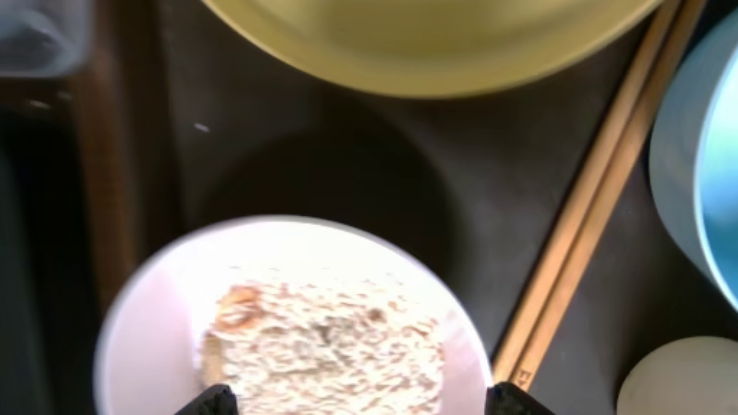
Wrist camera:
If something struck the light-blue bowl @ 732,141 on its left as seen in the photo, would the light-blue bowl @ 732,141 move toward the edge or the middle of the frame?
the edge
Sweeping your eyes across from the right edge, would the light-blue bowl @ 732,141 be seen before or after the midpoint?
before
